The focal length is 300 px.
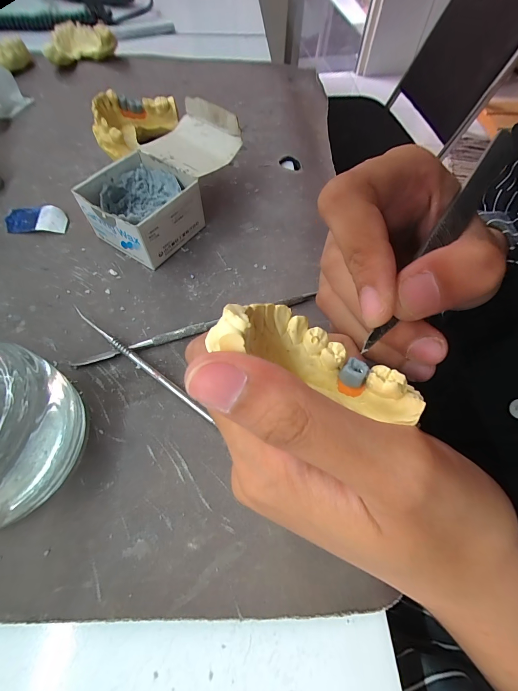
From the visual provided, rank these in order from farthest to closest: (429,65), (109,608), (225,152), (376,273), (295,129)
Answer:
1. (429,65)
2. (295,129)
3. (225,152)
4. (109,608)
5. (376,273)

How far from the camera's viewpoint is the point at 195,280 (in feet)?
0.637

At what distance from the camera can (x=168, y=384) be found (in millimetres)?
154

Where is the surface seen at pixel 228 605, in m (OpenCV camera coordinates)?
(-0.012, 0.100, 0.115)

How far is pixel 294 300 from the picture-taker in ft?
0.606

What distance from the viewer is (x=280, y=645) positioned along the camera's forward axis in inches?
4.54

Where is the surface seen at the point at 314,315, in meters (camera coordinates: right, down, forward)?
(0.035, -0.019, 0.186)

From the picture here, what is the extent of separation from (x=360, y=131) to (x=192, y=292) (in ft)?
4.201

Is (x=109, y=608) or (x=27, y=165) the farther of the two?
(x=27, y=165)

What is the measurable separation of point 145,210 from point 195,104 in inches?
3.20

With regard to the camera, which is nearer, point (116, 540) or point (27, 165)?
point (116, 540)

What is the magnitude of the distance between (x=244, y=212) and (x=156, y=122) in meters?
0.115

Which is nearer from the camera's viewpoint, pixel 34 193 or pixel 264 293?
pixel 264 293

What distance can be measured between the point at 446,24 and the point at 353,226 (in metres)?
1.245

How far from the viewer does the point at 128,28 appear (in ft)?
1.167

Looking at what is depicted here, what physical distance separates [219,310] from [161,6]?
0.748 m

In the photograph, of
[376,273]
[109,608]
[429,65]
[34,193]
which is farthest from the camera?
[429,65]

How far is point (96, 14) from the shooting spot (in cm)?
37.3

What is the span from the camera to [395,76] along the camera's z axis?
201.9cm

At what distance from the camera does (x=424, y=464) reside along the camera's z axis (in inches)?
2.79

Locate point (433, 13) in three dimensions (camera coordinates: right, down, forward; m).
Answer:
(1.023, -1.941, 1.755)

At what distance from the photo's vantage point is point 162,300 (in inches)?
7.31

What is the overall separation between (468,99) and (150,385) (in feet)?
3.342
